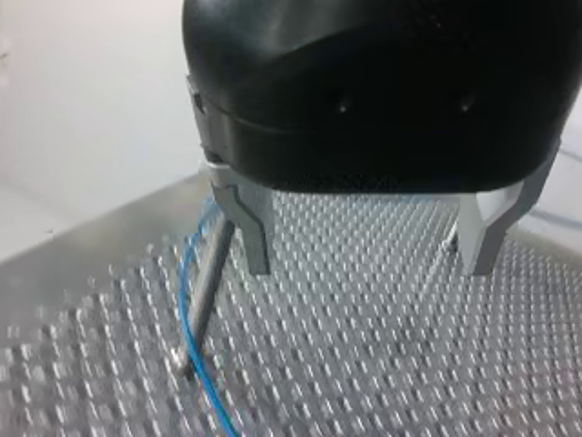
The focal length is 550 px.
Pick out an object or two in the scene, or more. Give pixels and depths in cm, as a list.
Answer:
- thin post [208, 294]: 29.5 cm

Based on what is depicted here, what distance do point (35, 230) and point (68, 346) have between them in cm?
133.8

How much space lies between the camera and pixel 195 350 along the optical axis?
12.12 inches

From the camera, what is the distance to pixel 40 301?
33.1 centimetres

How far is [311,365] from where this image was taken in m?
0.35

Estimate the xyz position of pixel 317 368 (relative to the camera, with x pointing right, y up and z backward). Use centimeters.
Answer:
(1.7, -9.5, -34.7)

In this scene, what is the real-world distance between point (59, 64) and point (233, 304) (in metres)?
1.28

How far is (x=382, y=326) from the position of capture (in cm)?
40.9

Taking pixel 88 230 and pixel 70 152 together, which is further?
pixel 70 152

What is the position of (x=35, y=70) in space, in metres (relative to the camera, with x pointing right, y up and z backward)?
(-0.655, 0.380, -1.488)

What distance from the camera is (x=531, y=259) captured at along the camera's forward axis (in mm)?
613

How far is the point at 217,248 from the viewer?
28.3 cm

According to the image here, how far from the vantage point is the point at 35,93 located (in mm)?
1512

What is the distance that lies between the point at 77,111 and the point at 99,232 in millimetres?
1180

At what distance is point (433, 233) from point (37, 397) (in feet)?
1.40

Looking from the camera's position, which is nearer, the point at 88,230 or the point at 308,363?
the point at 308,363

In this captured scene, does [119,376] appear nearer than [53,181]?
Yes

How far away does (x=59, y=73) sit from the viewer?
57.58 inches
